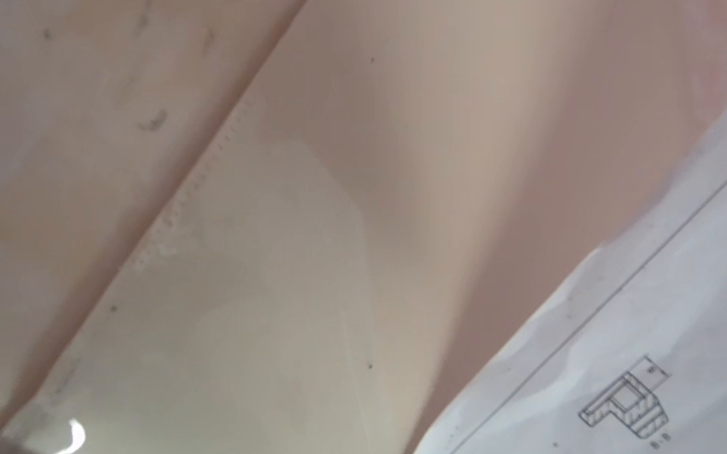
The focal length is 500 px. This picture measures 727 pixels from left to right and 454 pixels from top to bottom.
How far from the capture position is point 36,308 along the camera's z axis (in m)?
0.081

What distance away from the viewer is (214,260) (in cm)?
10.0

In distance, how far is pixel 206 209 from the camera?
0.097 m

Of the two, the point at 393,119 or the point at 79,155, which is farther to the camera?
the point at 393,119

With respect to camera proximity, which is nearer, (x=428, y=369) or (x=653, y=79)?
(x=428, y=369)

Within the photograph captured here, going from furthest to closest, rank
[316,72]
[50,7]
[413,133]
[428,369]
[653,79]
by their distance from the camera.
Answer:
[653,79]
[428,369]
[413,133]
[316,72]
[50,7]

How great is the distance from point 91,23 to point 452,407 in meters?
0.145

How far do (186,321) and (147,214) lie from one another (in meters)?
0.022

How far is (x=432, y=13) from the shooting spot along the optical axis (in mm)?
126

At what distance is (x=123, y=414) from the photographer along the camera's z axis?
93 millimetres

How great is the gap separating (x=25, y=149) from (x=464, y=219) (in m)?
0.111

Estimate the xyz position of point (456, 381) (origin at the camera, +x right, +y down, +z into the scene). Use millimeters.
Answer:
(31, 49, 165)

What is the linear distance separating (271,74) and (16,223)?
5.2 cm

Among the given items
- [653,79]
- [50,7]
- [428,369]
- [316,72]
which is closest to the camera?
[50,7]

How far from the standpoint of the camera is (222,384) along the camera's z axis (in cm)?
10.7

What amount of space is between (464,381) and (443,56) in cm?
9.8

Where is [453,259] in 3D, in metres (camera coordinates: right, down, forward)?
(0.027, 0.010, 0.151)

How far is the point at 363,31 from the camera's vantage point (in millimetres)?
114

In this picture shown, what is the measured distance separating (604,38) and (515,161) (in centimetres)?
5.6

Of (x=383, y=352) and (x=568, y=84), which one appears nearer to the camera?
(x=383, y=352)

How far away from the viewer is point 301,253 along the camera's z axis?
4.49 inches

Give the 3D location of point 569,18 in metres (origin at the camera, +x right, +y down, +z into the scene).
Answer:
(0.063, -0.059, 0.163)

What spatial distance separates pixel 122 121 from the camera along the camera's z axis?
0.281 ft
